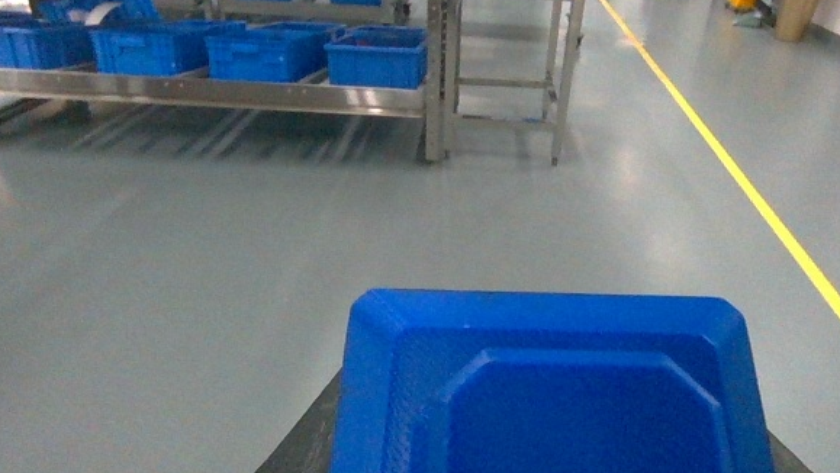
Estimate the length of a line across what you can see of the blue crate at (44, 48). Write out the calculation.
True size: about 15.9 cm
Endpoints: (44, 25), (44, 68)
Apparent size = 68 - 25 = 43 px
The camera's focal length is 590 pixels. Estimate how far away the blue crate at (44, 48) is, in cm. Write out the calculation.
Distance from the camera = focal length * true size / apparent size = 590 * 15.9 / 43 = 218.2 cm
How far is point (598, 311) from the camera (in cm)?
6.8
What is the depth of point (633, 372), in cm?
6.4
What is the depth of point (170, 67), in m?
2.29
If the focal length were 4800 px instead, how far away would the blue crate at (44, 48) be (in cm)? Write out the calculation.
Distance from the camera = focal length * true size / apparent size = 4800 * 15.9 / 43 = 1774.9 cm
